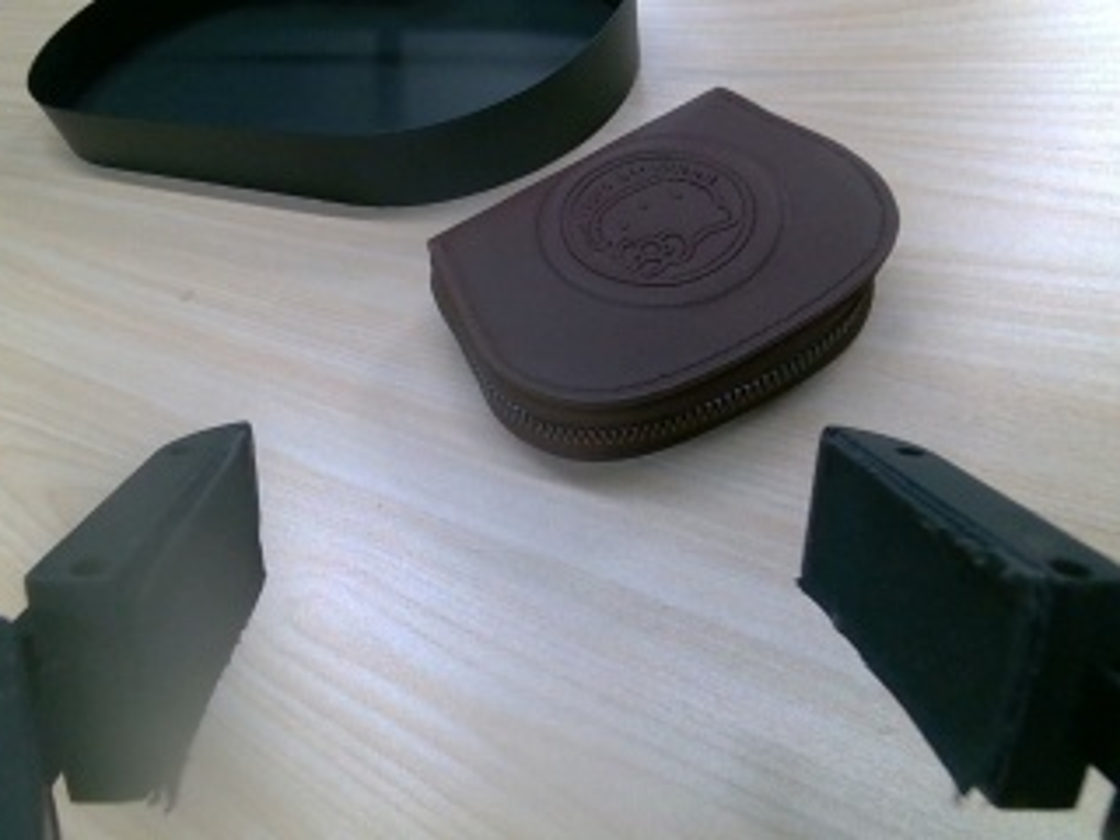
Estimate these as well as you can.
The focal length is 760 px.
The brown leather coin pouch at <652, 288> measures 10.7 cm across.
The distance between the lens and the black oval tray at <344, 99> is 32.3 cm.
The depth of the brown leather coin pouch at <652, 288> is 17.9 cm.
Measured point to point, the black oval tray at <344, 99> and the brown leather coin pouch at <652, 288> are 20.2 cm apart.
